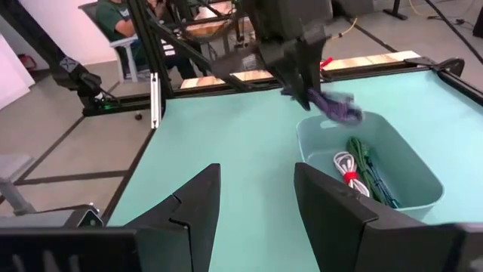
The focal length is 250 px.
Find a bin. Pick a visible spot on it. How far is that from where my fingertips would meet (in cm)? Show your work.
Where the fingertips would meet: pixel (264, 175), depth ~ 10.9 cm
Bin: pixel (413, 184), depth ~ 32.3 cm
Ahead = object depth - fingertip depth = 32.3 - 10.9 = 21.4 cm
Right of the fingertips ~ 22.0 cm
Down from the fingertips ~ 5.0 cm
Distance = sqrt(ahead**2 + right**2 + down**2) = sqrt(21.4**2 + 22.0**2 + 5.0**2) = 31.1 cm
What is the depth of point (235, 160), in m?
0.465
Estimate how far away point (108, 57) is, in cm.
358.4
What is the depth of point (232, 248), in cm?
33.0
